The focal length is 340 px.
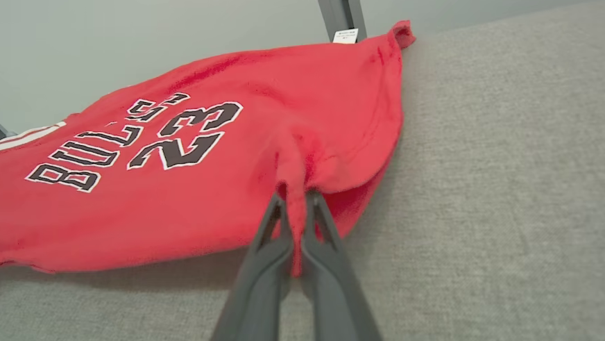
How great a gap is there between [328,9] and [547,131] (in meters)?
0.47

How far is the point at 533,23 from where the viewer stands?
0.26m

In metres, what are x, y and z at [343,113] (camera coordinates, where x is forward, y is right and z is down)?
(0.201, 0.024, -0.034)

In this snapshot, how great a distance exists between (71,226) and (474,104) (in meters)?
0.25

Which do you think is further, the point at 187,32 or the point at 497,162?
the point at 187,32

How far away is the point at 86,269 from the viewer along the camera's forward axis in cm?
17.5

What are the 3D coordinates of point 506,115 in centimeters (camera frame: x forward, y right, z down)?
(18.1, 10.9, -3.0)

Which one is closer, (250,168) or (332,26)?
(250,168)

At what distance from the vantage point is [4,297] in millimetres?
204

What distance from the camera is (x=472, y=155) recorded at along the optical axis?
0.17m

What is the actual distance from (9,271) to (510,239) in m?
0.30

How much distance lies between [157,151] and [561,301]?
24.3 centimetres

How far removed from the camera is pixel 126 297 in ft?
0.56

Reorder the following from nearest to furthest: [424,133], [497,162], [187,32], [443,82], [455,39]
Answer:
[497,162]
[424,133]
[443,82]
[455,39]
[187,32]

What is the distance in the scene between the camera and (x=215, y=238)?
15.0cm

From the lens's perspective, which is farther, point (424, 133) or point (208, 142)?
point (208, 142)

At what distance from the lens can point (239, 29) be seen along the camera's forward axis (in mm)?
610

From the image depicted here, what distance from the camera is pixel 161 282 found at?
169mm

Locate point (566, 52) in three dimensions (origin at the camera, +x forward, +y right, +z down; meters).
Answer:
(0.209, 0.165, -0.074)

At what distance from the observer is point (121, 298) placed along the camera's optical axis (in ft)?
0.56

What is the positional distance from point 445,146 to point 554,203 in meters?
0.06

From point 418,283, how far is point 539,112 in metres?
0.12

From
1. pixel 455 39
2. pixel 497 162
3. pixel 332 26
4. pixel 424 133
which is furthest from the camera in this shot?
pixel 332 26
